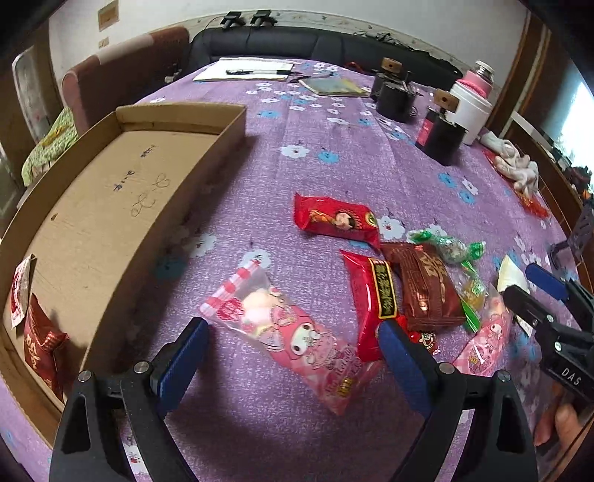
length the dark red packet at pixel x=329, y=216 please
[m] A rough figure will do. 0.06 metres
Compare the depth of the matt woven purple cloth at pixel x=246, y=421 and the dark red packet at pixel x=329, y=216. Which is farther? the dark red packet
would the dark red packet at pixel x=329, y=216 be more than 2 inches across nope
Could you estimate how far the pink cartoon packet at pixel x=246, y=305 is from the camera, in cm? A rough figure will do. 11 centimetres
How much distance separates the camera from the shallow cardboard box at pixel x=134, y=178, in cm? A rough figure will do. 16 centimetres
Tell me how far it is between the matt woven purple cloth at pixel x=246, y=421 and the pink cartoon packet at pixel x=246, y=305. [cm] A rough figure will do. 6 centimetres
